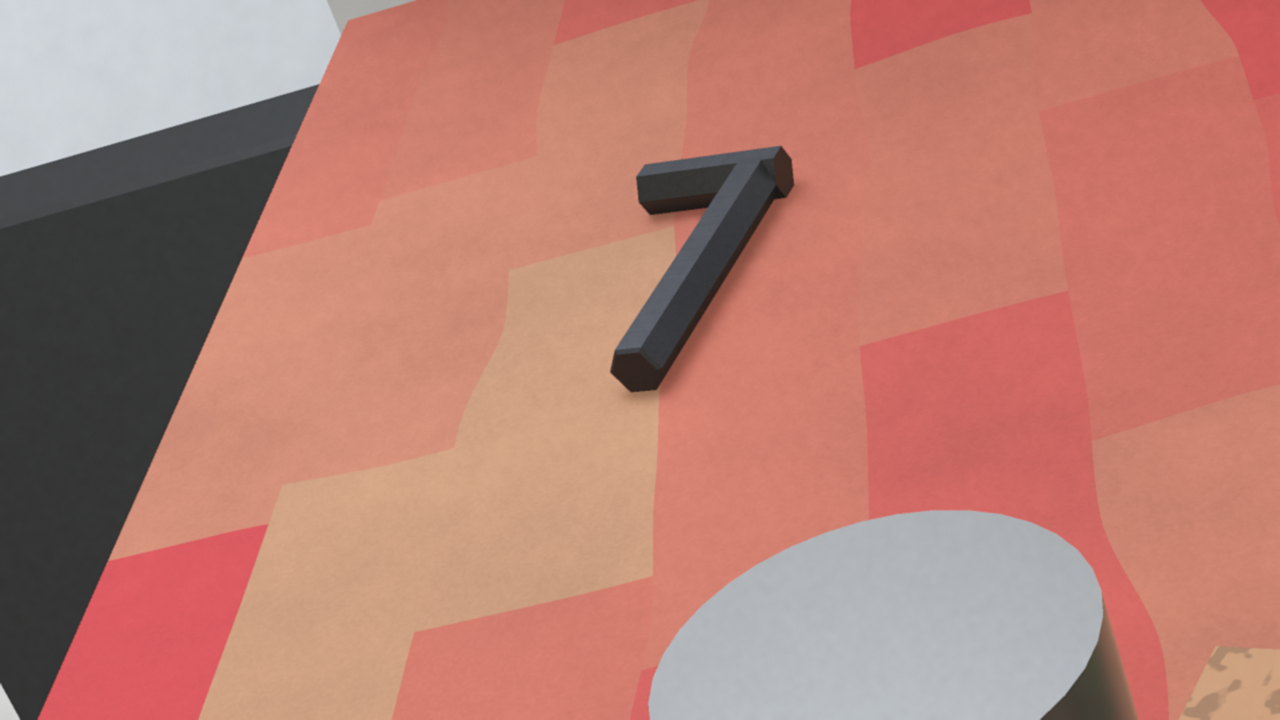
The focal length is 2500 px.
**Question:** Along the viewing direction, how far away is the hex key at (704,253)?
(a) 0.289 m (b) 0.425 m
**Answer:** b

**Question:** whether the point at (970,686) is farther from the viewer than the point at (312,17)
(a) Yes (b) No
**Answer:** b

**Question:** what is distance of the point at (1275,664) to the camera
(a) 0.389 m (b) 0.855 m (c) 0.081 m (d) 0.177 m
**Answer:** d

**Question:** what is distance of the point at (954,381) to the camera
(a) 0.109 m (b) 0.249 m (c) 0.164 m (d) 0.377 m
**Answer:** d

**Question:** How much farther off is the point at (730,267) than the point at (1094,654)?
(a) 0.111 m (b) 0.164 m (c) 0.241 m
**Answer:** c

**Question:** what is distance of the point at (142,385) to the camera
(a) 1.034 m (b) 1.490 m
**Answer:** b

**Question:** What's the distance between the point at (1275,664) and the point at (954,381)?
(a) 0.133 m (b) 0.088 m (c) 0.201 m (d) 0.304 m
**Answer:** c

